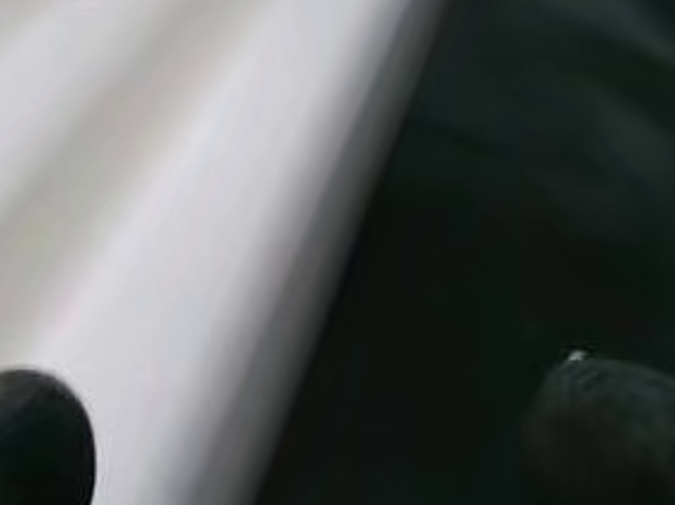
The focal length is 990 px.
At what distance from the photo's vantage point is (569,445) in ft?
0.298

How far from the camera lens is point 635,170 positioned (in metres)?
0.247

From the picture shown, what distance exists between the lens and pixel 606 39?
29.6 cm

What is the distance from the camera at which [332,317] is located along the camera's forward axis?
0.193 metres

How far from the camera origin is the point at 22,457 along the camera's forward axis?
0.080 meters

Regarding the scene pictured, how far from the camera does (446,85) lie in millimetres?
271
